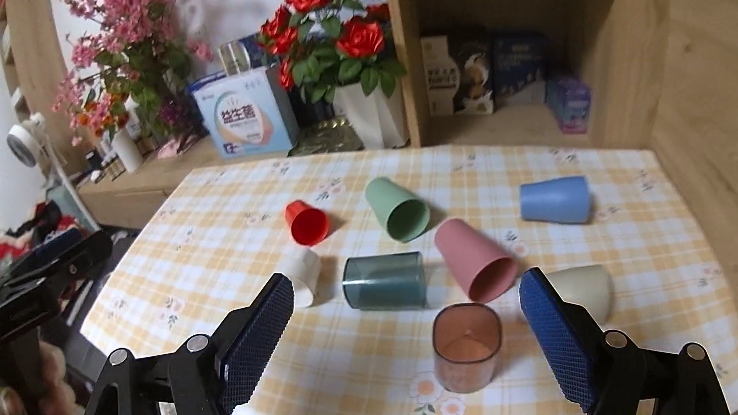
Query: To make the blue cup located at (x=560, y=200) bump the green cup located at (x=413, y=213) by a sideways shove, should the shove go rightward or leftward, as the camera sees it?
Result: Leftward.
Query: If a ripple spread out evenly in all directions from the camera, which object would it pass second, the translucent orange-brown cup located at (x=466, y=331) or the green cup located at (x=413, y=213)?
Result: The green cup.
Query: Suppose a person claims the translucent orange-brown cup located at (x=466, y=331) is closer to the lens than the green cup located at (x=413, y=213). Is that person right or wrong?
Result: Right.
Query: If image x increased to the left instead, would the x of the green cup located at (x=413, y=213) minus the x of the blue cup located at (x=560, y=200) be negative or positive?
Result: Positive.
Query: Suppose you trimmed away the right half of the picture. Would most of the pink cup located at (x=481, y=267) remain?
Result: No.
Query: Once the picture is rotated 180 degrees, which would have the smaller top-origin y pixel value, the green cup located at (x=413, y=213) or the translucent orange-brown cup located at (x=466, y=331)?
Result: The translucent orange-brown cup.
